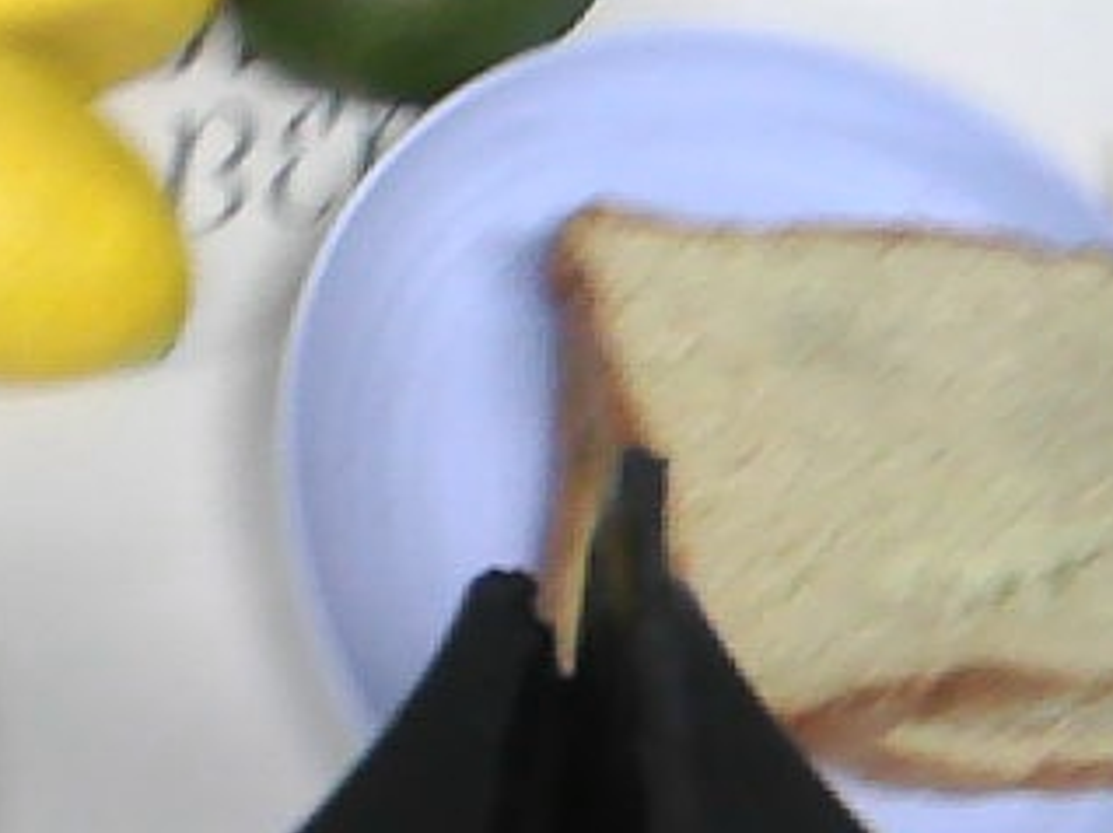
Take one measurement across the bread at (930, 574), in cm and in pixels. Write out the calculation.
True span ≈ 11.1 cm
Edges: (916, 782), (955, 231)
Span in the image = √((955 - 916)² + (782 - 231)²) = 552 px
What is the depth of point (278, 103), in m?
0.369
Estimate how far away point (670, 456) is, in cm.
30.1
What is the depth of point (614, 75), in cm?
37.7
